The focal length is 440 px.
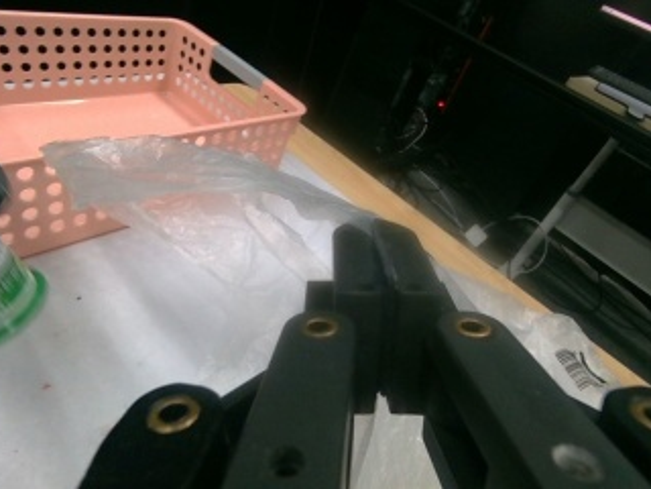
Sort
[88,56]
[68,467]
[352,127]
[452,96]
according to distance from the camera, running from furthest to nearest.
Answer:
[452,96] > [352,127] > [88,56] > [68,467]

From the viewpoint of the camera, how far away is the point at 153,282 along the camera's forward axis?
31.4 cm

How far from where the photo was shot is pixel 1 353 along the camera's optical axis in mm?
247

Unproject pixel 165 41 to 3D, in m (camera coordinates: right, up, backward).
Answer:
(-0.174, 0.222, -0.485)

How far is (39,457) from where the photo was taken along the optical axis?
0.21 metres

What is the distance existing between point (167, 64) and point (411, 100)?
1514 mm

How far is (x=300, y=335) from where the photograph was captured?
71 millimetres

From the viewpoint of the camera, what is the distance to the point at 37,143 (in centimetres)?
38.6

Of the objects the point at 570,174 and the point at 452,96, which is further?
the point at 452,96

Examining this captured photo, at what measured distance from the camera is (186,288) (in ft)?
1.05

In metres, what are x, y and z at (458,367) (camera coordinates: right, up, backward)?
(0.019, -0.018, -0.063)

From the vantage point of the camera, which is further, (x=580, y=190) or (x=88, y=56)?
(x=580, y=190)

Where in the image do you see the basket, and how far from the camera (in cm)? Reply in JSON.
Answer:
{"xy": [57, 31], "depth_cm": 41.4}

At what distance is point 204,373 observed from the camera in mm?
273

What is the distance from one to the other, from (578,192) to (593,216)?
0.11 meters

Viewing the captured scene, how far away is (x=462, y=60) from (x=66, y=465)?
2007 millimetres

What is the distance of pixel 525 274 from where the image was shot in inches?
69.92

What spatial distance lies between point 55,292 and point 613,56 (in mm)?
1744
